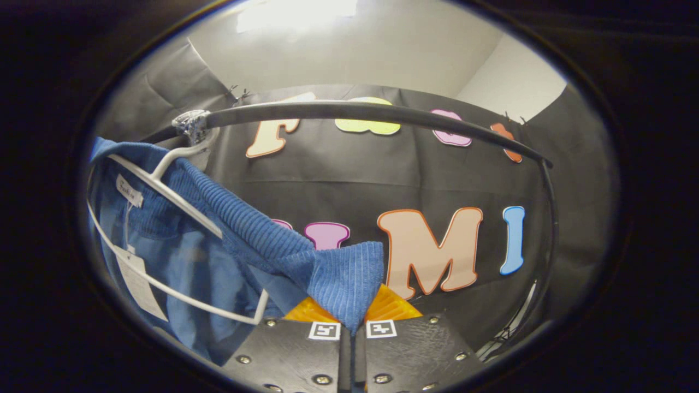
Of the point at (410, 277) and the point at (414, 155), is the latter farther from the camera?
[A] Yes
[B] No
[A]
Does the point at (444, 263) or the point at (341, 80) sit farther from the camera?
[A] the point at (341, 80)
[B] the point at (444, 263)
[A]
Is the point at (301, 136) nearer the camera than the point at (371, 320), or is it the reverse?
[A] the point at (301, 136)
[B] the point at (371, 320)
[B]
